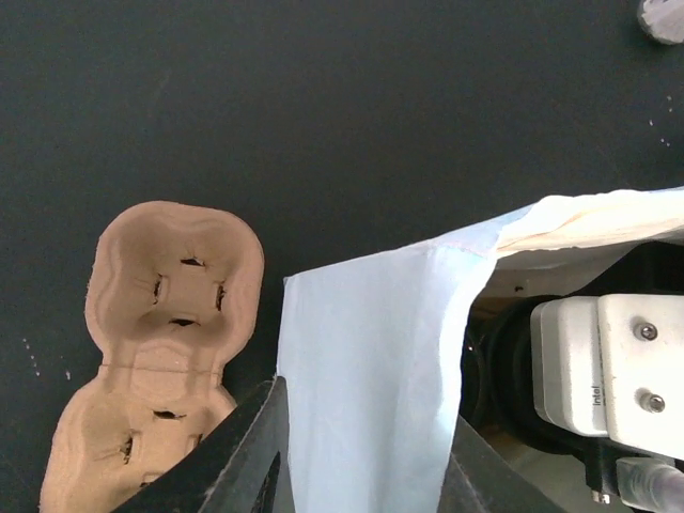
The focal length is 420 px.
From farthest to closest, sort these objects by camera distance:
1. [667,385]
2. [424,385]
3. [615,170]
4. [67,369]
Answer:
[615,170], [67,369], [667,385], [424,385]

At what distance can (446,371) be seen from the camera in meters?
0.079

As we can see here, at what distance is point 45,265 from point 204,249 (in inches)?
5.05

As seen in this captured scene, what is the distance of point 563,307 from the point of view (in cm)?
13.4

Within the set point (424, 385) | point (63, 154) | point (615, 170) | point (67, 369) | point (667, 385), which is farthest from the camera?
point (615, 170)

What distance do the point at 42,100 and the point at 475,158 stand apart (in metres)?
0.373

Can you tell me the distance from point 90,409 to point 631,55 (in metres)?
0.578

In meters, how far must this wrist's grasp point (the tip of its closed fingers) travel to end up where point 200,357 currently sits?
0.193

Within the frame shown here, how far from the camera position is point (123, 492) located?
271 mm

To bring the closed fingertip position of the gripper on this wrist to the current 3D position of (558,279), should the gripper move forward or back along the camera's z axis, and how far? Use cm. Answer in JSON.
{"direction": "forward", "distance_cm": 12.3}

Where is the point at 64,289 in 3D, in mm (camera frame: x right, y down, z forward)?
(-210, 22, 311)

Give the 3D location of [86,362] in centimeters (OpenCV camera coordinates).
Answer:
(-18.9, 7.5, 30.3)

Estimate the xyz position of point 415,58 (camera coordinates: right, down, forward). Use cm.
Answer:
(6.8, -19.3, 39.7)

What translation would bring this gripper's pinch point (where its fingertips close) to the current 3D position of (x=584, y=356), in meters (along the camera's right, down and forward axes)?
(0.074, -0.003, 0.033)

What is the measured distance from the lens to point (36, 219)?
319 millimetres

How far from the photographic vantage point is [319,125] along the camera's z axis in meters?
0.368

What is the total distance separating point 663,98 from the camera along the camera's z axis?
0.427 meters

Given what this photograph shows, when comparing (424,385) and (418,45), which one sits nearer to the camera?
(424,385)

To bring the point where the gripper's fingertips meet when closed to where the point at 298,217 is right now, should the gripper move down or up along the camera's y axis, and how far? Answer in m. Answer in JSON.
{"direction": "up", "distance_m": 0.068}

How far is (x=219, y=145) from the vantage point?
1.155ft

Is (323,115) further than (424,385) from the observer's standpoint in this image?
Yes

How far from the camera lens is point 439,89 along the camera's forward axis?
39.3cm

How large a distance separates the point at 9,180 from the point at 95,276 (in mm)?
141

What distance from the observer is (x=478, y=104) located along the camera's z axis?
1.298 feet

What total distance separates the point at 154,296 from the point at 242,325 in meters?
0.079

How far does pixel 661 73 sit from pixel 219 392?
1.725 feet

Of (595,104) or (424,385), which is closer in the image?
(424,385)
